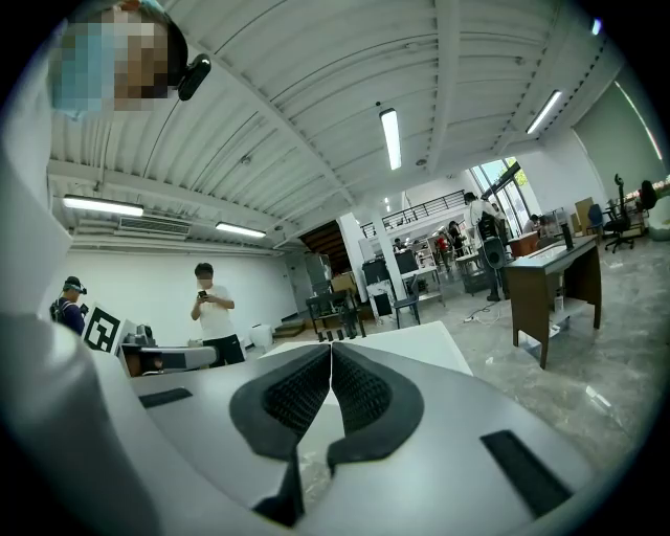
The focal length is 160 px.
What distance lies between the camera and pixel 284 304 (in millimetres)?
4898

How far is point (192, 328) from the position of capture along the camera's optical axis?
2.42 metres

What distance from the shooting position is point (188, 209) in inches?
82.65

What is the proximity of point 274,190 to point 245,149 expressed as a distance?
101.3 centimetres

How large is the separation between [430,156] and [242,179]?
3354mm

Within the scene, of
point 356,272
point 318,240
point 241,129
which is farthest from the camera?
point 318,240

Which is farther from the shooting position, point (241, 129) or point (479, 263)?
point (479, 263)

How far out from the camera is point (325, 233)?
4694 millimetres

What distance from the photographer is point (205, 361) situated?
160 mm

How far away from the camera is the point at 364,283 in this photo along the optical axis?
3948 millimetres

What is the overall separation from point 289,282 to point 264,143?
4326mm

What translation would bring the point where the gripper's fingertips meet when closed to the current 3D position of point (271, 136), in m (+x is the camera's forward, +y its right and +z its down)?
(1.407, -0.718, -1.570)

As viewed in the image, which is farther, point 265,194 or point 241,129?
point 265,194

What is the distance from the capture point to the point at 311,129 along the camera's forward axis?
5.194 ft

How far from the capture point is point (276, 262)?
514.4 cm

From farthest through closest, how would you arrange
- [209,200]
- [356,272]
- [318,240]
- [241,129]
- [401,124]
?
1. [318,240]
2. [356,272]
3. [209,200]
4. [401,124]
5. [241,129]

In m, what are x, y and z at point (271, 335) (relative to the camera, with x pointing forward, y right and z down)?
(3.515, -1.482, 1.750)

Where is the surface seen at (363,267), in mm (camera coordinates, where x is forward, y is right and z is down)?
(3807, 762, 90)

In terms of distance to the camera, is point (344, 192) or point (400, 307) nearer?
point (400, 307)

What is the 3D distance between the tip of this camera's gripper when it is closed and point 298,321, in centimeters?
442.8

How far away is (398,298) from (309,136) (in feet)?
10.60

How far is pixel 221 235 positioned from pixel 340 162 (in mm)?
3129

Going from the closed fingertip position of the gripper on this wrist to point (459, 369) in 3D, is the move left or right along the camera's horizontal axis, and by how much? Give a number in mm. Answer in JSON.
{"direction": "right", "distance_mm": 511}

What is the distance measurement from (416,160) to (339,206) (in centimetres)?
196.9

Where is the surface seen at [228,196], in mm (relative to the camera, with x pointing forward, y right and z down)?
(2257, -1742, -1134)

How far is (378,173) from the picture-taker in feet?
9.38

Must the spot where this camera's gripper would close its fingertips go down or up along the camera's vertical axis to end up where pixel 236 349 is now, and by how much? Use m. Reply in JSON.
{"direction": "down", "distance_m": 0.920}
